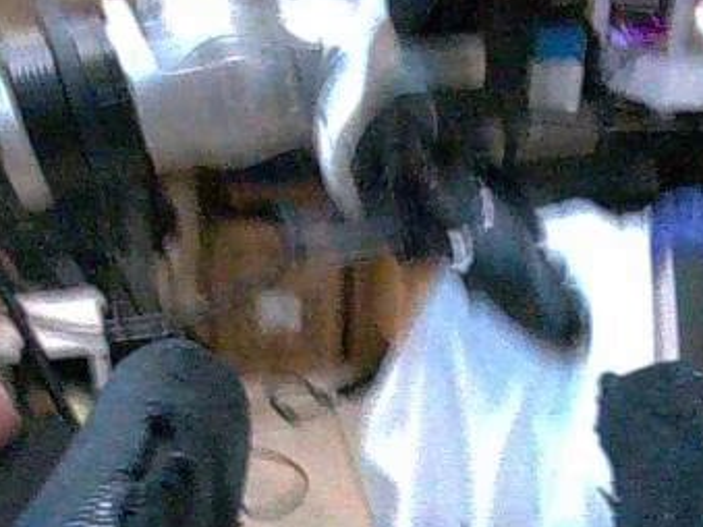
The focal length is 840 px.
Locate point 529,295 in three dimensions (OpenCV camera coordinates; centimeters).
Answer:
(4.8, 0.9, 22.3)

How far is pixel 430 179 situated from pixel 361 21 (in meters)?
0.05

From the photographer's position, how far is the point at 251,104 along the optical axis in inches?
12.33

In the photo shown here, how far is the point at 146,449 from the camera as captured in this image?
74mm

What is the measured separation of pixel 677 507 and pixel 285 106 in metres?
0.26

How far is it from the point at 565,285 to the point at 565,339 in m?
0.01

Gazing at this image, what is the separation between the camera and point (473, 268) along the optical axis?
0.785 feet

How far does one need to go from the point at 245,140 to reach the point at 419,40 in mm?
96

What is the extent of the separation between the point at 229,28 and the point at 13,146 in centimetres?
8.9

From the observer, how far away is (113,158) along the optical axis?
313 millimetres

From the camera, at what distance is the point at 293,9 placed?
31.6 cm

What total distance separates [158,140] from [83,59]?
0.125 feet

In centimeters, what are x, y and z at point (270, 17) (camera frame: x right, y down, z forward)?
(-3.0, -9.1, 31.1)

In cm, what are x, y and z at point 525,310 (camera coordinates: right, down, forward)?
(4.7, 1.3, 22.6)

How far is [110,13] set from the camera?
31.5 centimetres

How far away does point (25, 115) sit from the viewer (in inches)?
11.73

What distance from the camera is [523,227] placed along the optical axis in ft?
0.78

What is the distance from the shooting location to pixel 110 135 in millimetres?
307
